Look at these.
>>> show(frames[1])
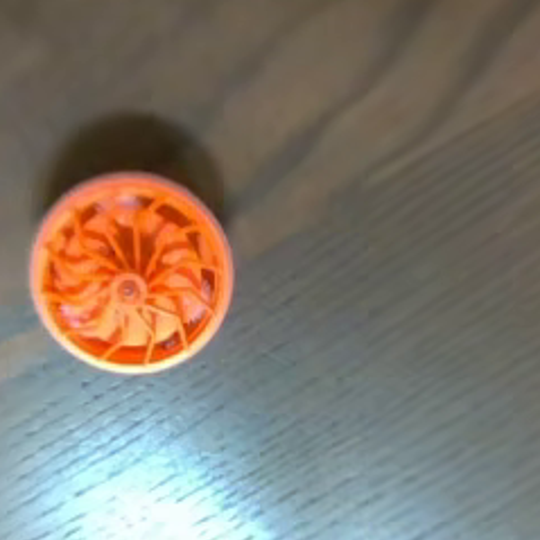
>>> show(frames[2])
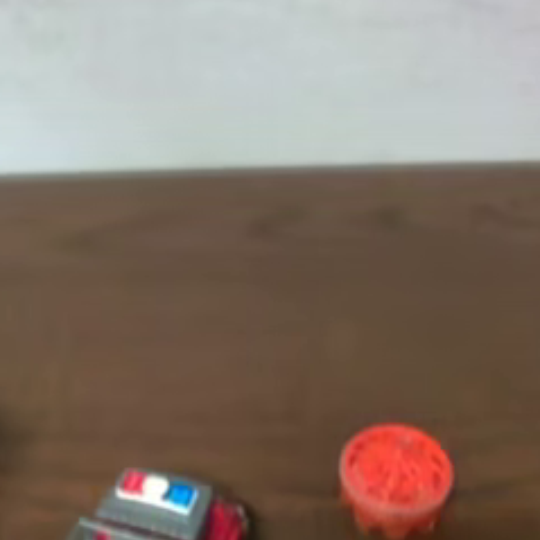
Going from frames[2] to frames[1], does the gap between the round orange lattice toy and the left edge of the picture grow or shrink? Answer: Shrink.
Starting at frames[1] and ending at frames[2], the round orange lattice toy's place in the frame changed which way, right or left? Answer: Right.
